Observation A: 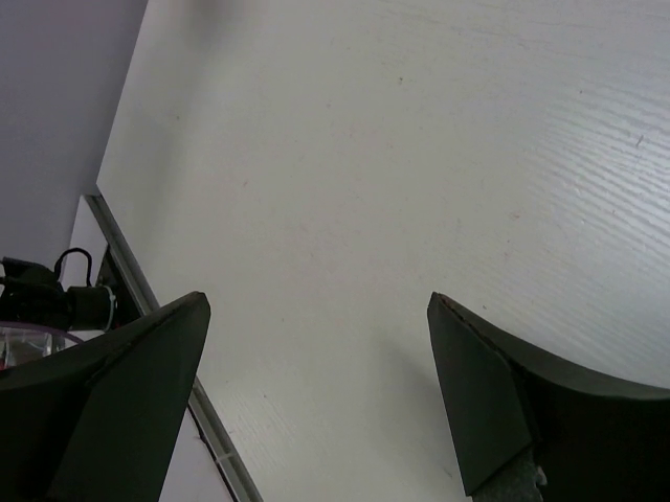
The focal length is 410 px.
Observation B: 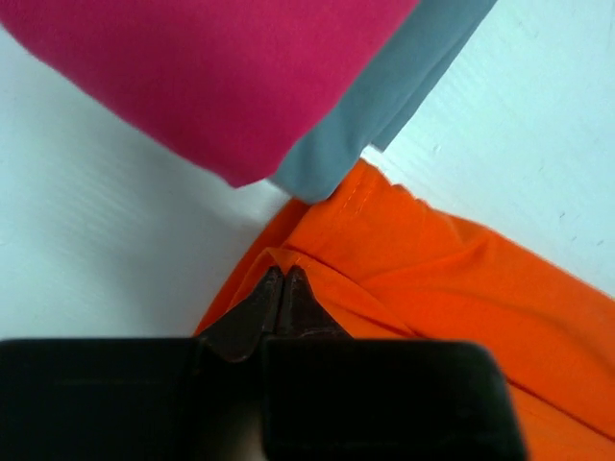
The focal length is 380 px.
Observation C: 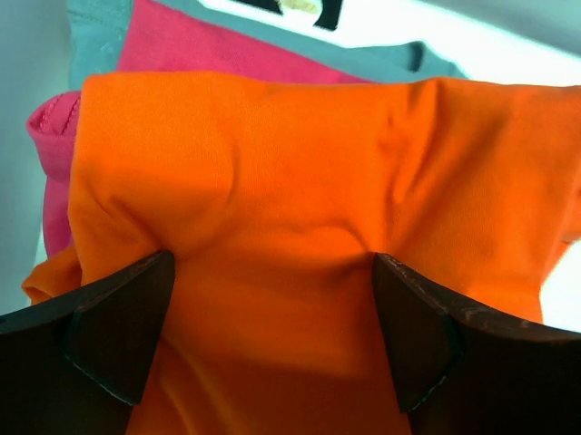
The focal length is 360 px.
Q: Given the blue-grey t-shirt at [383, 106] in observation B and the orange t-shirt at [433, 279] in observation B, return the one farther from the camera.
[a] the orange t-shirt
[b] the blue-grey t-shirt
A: a
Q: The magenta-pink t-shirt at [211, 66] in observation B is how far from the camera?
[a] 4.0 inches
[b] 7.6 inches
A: a
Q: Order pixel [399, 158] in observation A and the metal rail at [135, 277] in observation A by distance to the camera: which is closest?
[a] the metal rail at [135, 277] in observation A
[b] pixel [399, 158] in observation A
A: b
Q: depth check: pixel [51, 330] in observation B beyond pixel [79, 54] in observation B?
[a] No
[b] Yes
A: b
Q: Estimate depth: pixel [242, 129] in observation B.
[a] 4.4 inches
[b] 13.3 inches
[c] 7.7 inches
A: a
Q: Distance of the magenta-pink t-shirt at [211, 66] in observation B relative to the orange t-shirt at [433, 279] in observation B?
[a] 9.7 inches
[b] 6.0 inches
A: b
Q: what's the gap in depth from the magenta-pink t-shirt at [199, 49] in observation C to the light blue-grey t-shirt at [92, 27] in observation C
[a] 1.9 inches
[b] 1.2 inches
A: b
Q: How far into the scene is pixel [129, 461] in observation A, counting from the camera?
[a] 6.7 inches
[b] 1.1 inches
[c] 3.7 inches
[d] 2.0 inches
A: c
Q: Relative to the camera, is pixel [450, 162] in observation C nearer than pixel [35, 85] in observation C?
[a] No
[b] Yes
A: b
